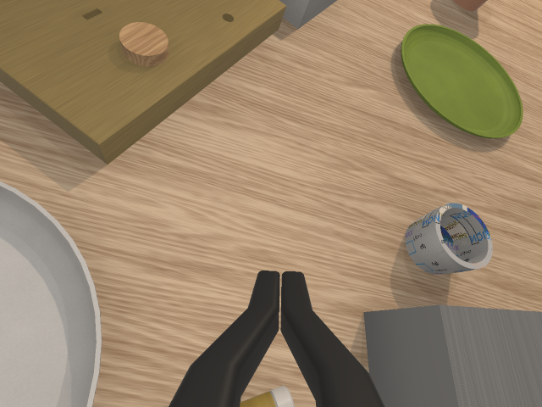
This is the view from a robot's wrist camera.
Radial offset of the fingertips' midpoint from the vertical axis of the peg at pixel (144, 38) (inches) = 6.4
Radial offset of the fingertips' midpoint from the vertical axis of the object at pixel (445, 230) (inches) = 5.3
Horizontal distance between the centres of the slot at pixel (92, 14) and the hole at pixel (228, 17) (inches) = 3.5
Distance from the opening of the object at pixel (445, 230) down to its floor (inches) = 1.0
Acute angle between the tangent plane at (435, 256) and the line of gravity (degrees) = 1
